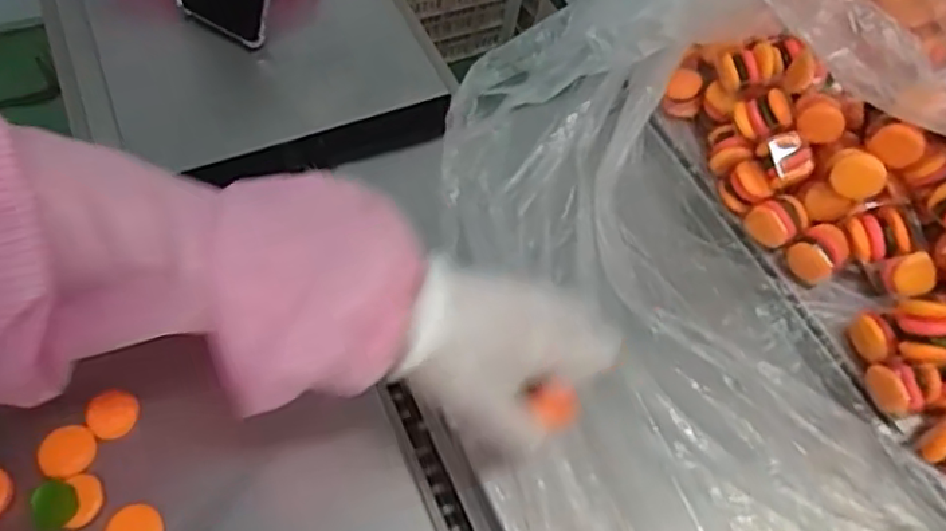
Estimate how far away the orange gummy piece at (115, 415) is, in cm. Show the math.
Opposite edges: (84, 413), (140, 413)
Real span ≈ 3.2 cm
Span in the image = 140 − 84 = 56 px
Focal length ≈ 760 px
Depth = focal length × real span ÷ span in the image = 760 × 3.2 ÷ 56 = 43.4 cm
